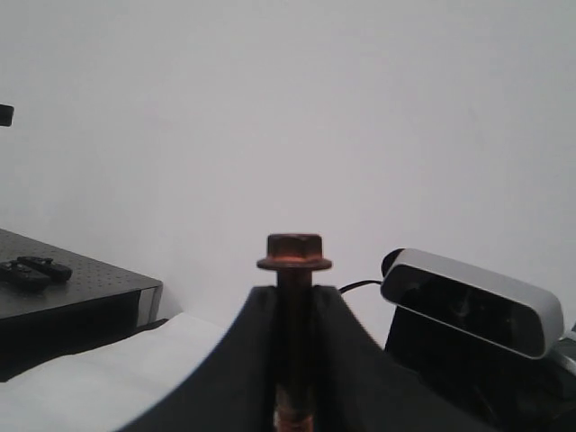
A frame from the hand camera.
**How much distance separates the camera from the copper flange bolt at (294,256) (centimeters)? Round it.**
about 11 cm

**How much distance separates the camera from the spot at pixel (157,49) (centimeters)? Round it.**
about 86 cm

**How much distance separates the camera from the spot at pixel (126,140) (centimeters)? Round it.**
about 88 cm

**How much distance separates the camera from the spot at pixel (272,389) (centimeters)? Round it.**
about 10 cm

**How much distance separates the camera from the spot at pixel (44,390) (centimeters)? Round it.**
about 51 cm

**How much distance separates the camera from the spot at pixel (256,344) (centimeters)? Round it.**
about 9 cm

